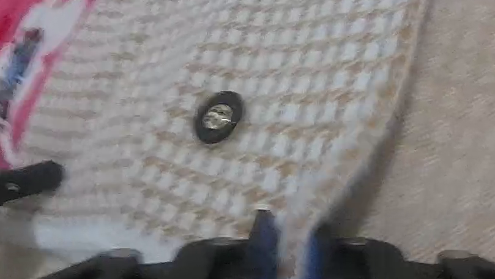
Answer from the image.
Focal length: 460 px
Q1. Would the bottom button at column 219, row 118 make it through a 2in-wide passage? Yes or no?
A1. yes

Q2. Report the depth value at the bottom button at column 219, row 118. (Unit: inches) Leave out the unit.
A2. 7.5

